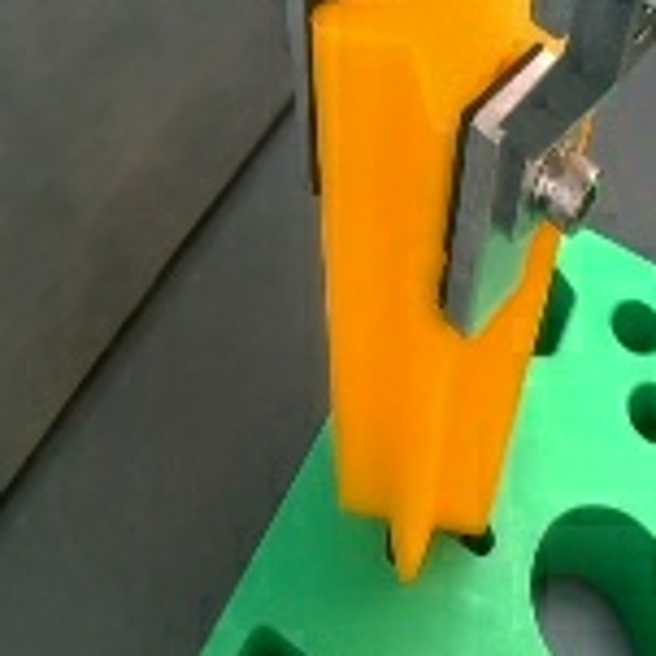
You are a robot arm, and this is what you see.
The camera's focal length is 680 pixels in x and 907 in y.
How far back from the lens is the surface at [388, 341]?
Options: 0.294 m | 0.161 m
0.161 m
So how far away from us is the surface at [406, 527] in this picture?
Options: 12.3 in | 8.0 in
8.0 in
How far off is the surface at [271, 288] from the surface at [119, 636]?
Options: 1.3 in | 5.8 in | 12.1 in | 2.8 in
5.8 in
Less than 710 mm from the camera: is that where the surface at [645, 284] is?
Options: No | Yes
Yes
